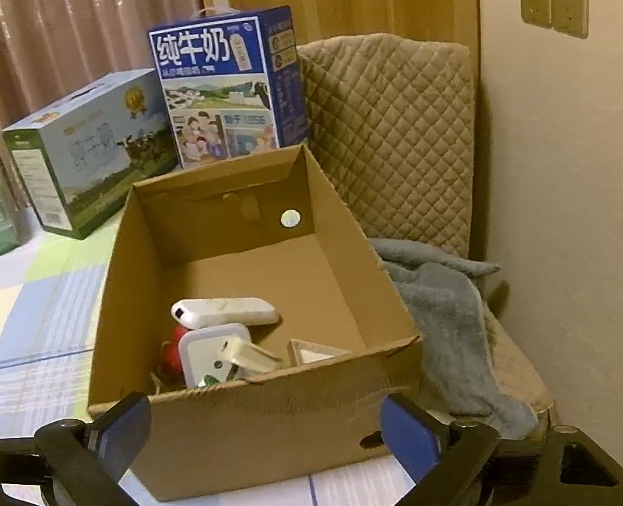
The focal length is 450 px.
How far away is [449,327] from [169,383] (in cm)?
53.8

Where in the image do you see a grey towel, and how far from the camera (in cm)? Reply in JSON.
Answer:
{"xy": [444, 321], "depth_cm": 79.0}

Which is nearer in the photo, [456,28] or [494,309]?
[456,28]

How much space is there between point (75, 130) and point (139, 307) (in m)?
0.369

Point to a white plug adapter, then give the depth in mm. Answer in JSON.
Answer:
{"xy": [227, 353], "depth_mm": 345}

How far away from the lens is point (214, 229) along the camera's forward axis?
566 millimetres

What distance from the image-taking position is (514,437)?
64.1 cm

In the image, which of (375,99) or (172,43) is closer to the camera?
(172,43)

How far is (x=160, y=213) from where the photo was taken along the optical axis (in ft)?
1.757

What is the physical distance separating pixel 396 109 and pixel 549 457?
829 mm

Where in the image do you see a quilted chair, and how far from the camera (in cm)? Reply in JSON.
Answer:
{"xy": [388, 133], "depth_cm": 84.9}

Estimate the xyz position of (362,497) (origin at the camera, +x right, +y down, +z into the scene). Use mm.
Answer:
(42, 184, 309)

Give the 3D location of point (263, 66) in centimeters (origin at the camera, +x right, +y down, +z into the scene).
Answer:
(-6.6, -27.7, 62.9)

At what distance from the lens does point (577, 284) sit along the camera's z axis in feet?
2.460

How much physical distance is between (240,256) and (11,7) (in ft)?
4.661

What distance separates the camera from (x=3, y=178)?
2.465ft

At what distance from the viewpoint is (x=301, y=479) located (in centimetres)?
32.8

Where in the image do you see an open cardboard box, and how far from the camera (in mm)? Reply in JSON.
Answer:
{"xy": [122, 296], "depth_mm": 380}

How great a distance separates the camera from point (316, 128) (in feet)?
2.654

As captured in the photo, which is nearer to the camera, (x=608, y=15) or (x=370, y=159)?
(x=608, y=15)

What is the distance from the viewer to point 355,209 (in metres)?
0.907
